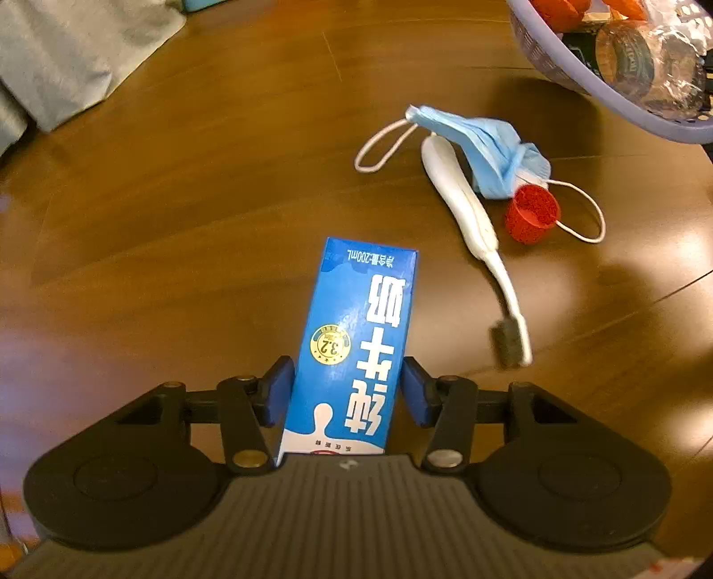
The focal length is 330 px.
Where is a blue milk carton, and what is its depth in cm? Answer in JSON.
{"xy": [357, 339], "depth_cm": 14.1}
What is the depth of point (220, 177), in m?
0.247
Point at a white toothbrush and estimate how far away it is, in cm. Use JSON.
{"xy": [473, 223], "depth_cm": 19.4}
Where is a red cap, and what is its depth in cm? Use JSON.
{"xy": [530, 214], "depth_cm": 19.7}
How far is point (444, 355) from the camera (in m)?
0.181
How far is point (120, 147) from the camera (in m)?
0.290
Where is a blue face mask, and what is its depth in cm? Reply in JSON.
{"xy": [486, 147], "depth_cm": 17.4}
